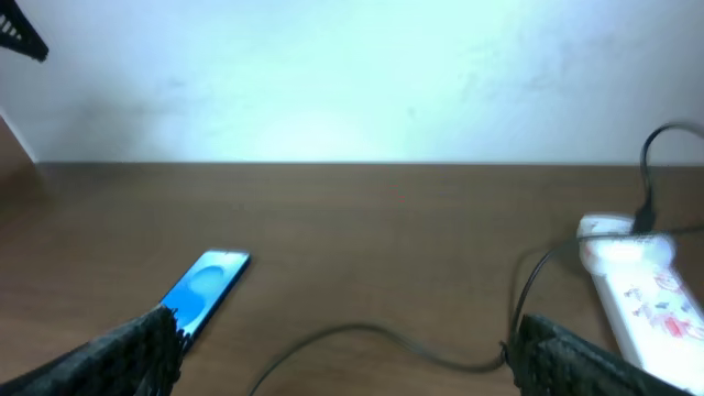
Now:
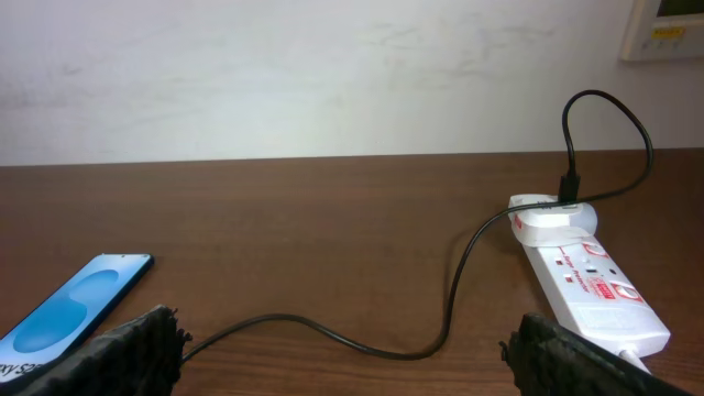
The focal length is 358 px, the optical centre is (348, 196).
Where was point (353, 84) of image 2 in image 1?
[425, 97]
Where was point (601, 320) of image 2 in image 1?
[665, 357]
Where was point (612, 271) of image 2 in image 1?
[683, 308]
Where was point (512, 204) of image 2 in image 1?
[582, 229]
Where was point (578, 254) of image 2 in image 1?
[647, 288]
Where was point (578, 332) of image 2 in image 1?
[640, 366]
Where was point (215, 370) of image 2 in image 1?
[309, 362]
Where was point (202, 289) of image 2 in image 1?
[293, 290]
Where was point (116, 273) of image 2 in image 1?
[221, 269]
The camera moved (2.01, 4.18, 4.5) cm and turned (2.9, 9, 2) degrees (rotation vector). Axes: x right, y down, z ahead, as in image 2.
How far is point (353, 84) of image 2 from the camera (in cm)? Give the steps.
Match in image 1: (425, 97)
Lens distortion: small
Corrected for the turn = (425, 97) rotated by (-2.9, -9, -2) degrees = (364, 116)
Parallax in y = 116 - 84 = 32 px
Pixels from centre = 116 - 196 = -80 px
Depth = (focal length * move down - pixels from centre * move ahead) / parallax = (358 * 4.18 - (-80) * 4.5) / 32 = (1496.44 - (-360)) / 32 = 1856.44 / 32 = 58.0 cm
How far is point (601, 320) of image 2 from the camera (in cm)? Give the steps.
Match in image 1: (665, 357)
Lens distortion: small
Corrected for the turn = (665, 357) rotated by (-2.9, -9, -2) degrees = (587, 350)
Parallax in y = 350 - 320 = 30 px
Pixels from centre = 350 - 196 = 154 px
Depth = (focal length * move down - pixels from centre * move ahead) / parallax = (358 * 4.18 - 154 * 4.5) / 30 = (1496.44 - 693) / 30 = 803.44 / 30 = 26.8 cm
